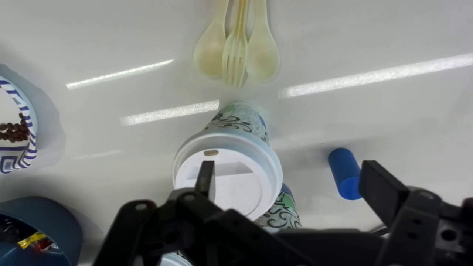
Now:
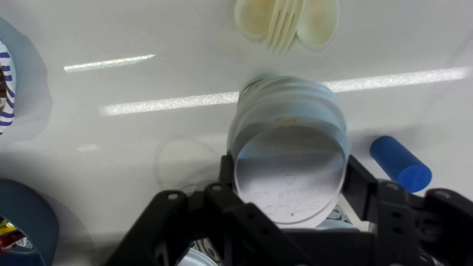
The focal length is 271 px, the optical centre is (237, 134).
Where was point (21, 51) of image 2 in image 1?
[37, 99]
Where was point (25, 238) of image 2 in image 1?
[55, 243]
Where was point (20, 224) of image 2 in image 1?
[48, 232]
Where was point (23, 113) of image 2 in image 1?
[44, 147]
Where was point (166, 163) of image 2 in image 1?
[158, 179]
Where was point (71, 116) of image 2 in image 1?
[80, 145]
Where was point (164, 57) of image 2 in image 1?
[145, 96]
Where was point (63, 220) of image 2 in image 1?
[84, 226]
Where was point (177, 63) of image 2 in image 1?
[156, 100]
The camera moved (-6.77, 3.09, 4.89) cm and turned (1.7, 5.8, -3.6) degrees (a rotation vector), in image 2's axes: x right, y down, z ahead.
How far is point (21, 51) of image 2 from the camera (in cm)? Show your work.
In image 1: (37, 99)
Lens distortion: small
With the camera's turn undone = (37, 99) rotated by (-1.7, -5.8, 3.6) degrees = (-5, 90)
Shift in y = 90 − 51 = 39 px
Pixels from centre = 90 − 134 = -44 px
Depth = (focal length × move down − pixels from centre × move ahead) ÷ shift = (271 × 3.09 − (-44) × 4.89) ÷ 39 = (837.39 − (-215.16)) ÷ 39 = 1052.55 ÷ 39 = 27.0 cm
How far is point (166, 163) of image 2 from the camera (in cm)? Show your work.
In image 1: (158, 179)
Lens distortion: small
With the camera's turn undone = (158, 179) rotated by (-1.7, -5.8, 3.6) degrees = (124, 183)
Shift in x = 124 − 166 = -42 px
Pixels from centre = 124 − 237 = -113 px
Depth = (focal length × move right − pixels from centre × move ahead) ÷ shift = (271 × (-6.77) − (-113) × 4.89) ÷ (-42) = (-1834.67 − (-552.57)) ÷ (-42) = -1282.1 ÷ (-42) = 30.5 cm
